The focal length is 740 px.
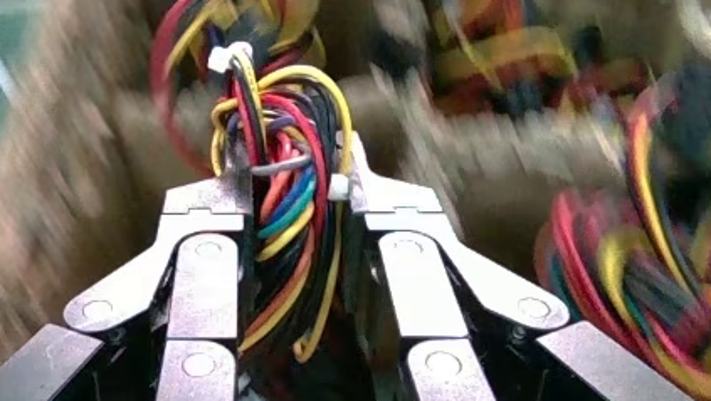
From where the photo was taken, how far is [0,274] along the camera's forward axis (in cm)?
16.9

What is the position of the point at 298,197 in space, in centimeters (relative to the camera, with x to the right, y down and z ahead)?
(-1.1, -0.1, 13.7)

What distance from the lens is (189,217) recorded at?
4.83 inches

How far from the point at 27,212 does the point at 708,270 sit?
0.542 ft

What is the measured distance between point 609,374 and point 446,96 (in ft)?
0.533

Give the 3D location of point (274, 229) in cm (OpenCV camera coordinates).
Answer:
(-1.5, 0.5, 13.4)

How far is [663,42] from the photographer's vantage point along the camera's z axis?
247mm

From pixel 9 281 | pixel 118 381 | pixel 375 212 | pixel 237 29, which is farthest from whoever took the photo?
pixel 237 29

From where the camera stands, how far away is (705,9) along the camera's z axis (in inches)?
10.35

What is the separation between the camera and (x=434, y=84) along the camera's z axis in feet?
0.802

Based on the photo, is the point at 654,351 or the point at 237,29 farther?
the point at 237,29

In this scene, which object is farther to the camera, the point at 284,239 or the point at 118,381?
the point at 284,239

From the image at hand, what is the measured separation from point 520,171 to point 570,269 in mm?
32

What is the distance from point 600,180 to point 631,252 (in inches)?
1.01

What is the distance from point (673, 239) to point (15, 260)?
6.18 inches

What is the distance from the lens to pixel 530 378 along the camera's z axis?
0.102m

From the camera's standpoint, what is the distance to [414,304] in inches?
4.06

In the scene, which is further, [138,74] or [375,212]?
[138,74]

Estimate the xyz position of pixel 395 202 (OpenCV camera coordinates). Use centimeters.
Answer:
(0.6, 0.0, 13.1)

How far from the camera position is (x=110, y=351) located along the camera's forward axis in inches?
3.65

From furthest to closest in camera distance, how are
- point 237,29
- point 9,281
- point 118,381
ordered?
1. point 237,29
2. point 9,281
3. point 118,381

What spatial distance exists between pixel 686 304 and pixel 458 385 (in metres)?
0.103

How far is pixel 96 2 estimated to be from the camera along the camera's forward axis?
230 mm
